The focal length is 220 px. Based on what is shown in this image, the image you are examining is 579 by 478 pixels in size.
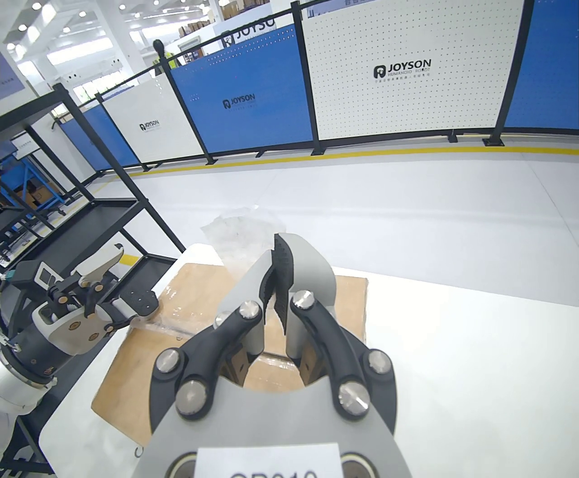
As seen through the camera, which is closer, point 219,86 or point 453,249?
point 453,249

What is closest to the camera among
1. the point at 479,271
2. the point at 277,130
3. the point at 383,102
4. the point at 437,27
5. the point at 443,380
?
the point at 443,380

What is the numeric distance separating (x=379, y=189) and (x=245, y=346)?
1.734 m

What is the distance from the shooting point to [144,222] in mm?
2018

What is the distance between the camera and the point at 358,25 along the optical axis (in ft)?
4.880

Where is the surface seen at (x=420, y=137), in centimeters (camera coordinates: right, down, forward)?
(125.5, -90.8, 188.6)

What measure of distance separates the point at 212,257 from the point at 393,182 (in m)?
1.511

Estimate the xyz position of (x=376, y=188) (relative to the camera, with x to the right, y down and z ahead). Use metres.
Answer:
(0.710, -0.370, 1.614)

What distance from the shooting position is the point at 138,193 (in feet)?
2.323

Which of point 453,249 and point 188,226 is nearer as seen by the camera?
point 453,249

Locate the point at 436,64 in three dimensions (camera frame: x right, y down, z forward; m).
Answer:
(1.157, -1.290, 1.476)

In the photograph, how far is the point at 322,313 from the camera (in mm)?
80

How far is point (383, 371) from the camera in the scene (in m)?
0.064

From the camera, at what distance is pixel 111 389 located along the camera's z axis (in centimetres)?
25.3

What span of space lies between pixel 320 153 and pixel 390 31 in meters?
1.086

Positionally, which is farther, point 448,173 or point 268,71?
point 268,71

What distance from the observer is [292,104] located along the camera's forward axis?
82.41 inches

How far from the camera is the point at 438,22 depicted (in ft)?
4.275

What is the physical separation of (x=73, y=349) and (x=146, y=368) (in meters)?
0.080

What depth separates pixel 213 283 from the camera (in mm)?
334

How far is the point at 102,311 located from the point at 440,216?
5.206ft

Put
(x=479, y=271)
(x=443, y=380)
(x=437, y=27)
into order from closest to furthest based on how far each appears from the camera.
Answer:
1. (x=443, y=380)
2. (x=479, y=271)
3. (x=437, y=27)

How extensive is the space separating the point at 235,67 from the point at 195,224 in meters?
1.564
